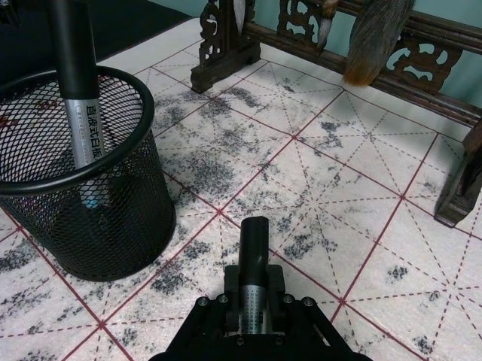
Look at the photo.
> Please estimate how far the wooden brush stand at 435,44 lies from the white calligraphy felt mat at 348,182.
10.8 centimeters
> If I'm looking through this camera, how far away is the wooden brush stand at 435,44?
19.2 centimeters
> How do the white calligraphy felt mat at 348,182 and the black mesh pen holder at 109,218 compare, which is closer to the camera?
the black mesh pen holder
